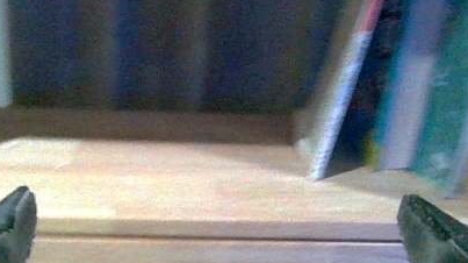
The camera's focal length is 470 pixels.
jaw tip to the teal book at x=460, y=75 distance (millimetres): 385
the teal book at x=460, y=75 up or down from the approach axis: down
